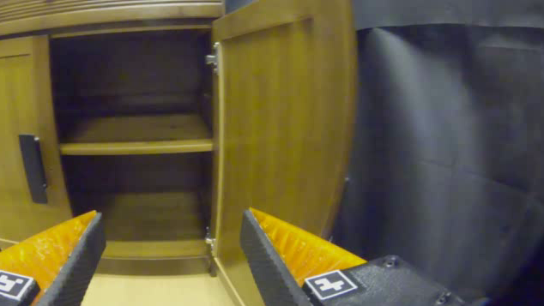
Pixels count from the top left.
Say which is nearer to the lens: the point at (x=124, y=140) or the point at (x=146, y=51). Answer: point at (x=124, y=140)
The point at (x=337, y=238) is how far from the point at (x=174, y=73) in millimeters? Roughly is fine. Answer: 1025
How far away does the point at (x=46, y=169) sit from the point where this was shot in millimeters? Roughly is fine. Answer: 356
